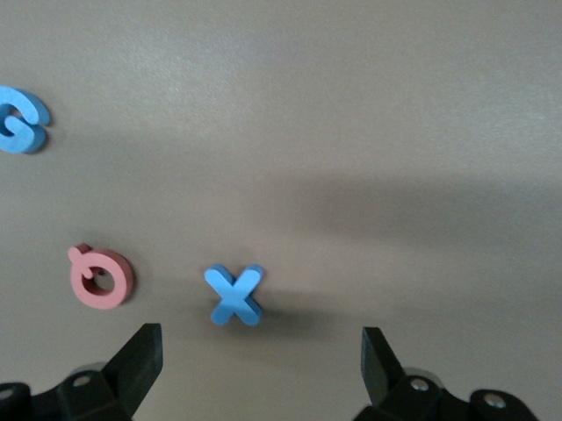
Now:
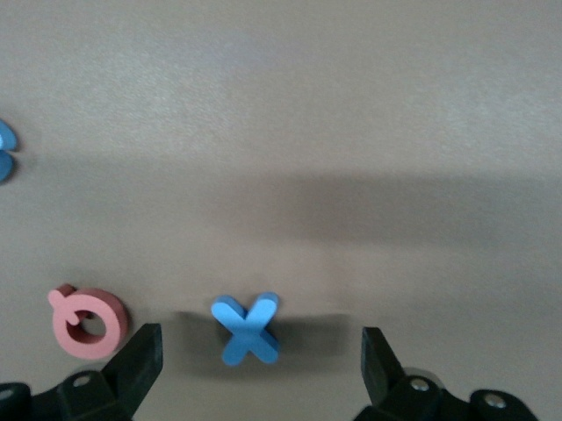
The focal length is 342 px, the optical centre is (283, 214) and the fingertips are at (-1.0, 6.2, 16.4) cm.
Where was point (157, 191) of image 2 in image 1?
[166, 170]
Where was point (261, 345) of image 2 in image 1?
[245, 309]
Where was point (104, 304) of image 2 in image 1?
[115, 263]
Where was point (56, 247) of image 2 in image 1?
[77, 211]
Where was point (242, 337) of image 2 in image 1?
[229, 301]
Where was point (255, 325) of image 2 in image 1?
[241, 291]
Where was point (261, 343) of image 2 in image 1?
[245, 307]
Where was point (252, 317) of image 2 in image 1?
[239, 285]
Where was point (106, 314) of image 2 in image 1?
[116, 272]
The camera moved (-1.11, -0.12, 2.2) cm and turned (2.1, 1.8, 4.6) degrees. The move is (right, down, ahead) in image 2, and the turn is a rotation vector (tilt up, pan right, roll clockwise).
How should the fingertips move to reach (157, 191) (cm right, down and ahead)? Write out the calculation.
Same point in image 1: (166, 170)
Lens distortion: small
Corrected for the turn = (166, 170) rotated by (-2.1, -1.8, -4.6) degrees = (152, 192)
Parallax in x = 152 - 157 = -5 px, too small to triangulate
Depth by eye ~ 14.9 cm
Right of the camera = (x - centre x) * depth / focal length = (157 - 283) * 14.9 / 342 = -5.5 cm
Down from the camera = (y - centre y) * depth / focal length = (191 - 214) * 14.9 / 342 = -1.0 cm
From the fingertips = (right, down, depth) - fingertips = (-5.5, -1.0, 14.9) - (-1.0, 6.2, 16.4) = (-4.5, -7.2, -1.5) cm
Would the fingertips close on that exact spot? no
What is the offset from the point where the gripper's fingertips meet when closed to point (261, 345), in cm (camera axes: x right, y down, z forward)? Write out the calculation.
Same point in image 1: (245, 309)
Lens distortion: small
Corrected for the turn = (245, 309) rotated by (-2.1, -1.8, -4.6) degrees = (242, 326)
Parallax in x = 242 - 261 = -19 px
Pixels from centre = 242 - 283 = -41 px
Depth = (focal length * move right - pixels from centre * move ahead) / parallax = (342 * (-1.11) - (-41) * 2.2) / (-19) = (-379.62 - (-90.2)) / (-19) = -289.42 / (-19) = 15.2 cm
Right of the camera = (x - centre x) * depth / focal length = (261 - 283) * 15.2 / 342 = -1.0 cm
Down from the camera = (y - centre y) * depth / focal length = (345 - 214) * 15.2 / 342 = 5.8 cm
From the fingertips = (right, down, depth) - fingertips = (-1.0, 5.8, 15.2) - (-1.0, 6.2, 16.4) = (0.0, -0.4, -1.2) cm
Would the fingertips close on that exact spot? yes
